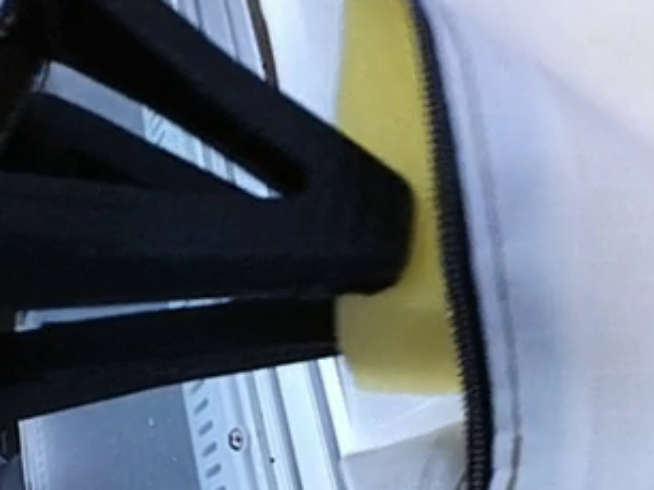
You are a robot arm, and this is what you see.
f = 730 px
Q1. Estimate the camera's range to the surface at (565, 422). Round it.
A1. About 8 cm.

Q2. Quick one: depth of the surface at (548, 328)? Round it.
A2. About 8 cm.

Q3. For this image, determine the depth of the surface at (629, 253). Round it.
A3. About 9 cm.

